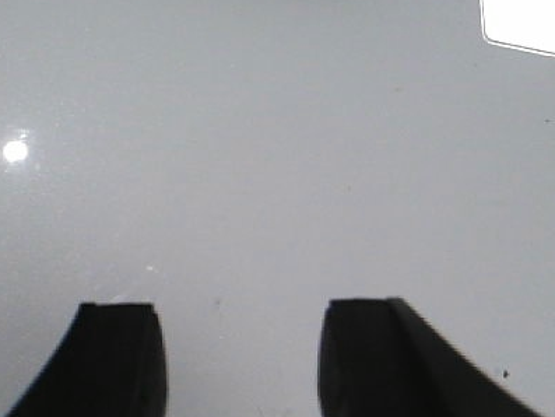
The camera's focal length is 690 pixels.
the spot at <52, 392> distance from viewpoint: 0.09 m
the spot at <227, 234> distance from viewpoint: 0.37 m
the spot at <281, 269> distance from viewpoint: 0.37 m
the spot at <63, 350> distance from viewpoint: 0.10 m
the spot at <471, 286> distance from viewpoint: 0.39 m
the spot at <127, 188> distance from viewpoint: 0.37 m
